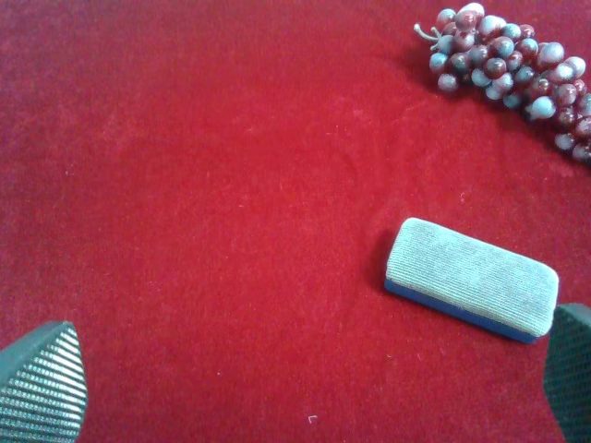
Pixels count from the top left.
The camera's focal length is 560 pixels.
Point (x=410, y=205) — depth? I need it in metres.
0.453 metres

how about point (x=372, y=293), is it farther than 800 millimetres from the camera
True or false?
false

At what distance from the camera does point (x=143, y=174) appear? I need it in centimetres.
45.8 centimetres

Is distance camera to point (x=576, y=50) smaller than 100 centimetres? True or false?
true

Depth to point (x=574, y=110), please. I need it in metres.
0.470 metres

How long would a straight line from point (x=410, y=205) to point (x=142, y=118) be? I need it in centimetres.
24.1 centimetres

